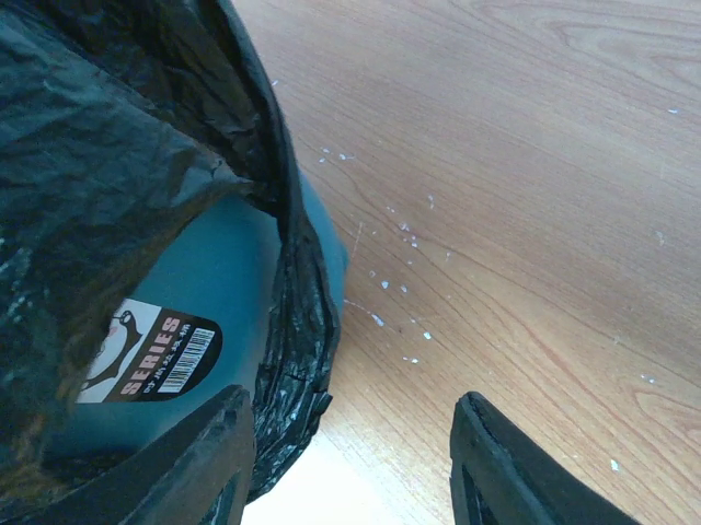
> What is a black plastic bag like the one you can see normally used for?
Holding rubbish
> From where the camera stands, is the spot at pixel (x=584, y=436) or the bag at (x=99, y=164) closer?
The bag at (x=99, y=164).
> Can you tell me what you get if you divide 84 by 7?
84 divided by 7 is 12.
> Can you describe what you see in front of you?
A blue container with a label and a black plastic bag over it is beside a wood-grain surface scattered with small pale scraps, with my two dark gripper fingers at the bottom.
